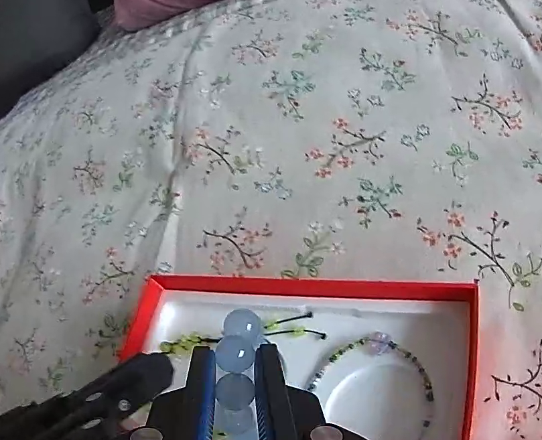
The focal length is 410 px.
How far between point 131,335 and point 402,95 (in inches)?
10.12

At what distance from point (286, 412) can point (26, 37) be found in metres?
0.827

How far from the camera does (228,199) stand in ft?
1.039

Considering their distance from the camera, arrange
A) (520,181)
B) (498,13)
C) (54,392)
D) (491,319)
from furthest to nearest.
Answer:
1. (498,13)
2. (54,392)
3. (520,181)
4. (491,319)

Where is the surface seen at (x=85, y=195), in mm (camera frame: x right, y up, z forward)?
(-197, 29, 409)

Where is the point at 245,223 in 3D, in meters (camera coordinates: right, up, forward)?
(-0.018, -0.002, 0.297)

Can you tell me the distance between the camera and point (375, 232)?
0.834 ft

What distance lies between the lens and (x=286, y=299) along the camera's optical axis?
210 millimetres

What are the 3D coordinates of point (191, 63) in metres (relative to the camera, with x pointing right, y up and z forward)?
(-0.079, 0.162, 0.400)

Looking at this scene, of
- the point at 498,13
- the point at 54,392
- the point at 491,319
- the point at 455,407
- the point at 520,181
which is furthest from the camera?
the point at 498,13

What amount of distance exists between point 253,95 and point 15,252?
1.141 feet

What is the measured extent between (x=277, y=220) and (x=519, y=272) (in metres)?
0.164

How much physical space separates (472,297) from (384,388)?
2.26 inches

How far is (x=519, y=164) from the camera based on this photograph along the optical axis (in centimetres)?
24.0

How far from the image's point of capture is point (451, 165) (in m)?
0.261

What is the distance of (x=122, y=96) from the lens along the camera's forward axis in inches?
16.99

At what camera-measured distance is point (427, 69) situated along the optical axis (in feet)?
0.976

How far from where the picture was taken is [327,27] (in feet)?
1.160

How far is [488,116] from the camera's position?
267 millimetres

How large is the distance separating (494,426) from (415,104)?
22.7 cm

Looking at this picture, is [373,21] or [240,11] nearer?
[373,21]

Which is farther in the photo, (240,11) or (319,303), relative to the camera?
(240,11)
